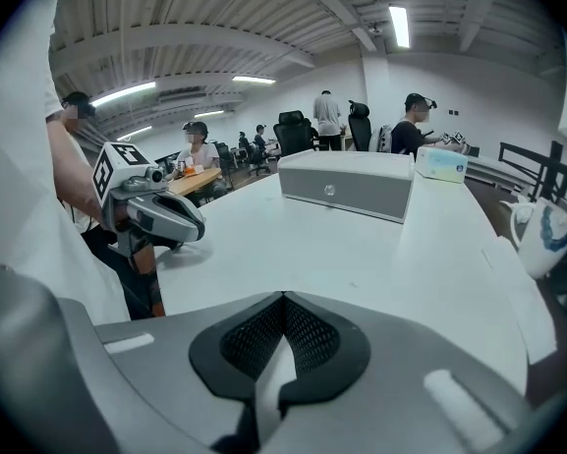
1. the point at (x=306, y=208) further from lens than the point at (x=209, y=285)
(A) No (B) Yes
B
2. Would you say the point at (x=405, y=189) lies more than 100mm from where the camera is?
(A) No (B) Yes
B
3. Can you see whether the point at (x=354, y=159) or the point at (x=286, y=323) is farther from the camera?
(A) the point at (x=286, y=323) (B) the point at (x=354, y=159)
B
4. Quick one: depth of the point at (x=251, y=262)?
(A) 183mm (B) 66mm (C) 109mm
A
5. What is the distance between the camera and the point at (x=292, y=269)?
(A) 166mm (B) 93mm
A
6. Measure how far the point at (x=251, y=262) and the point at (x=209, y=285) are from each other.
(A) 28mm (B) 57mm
B
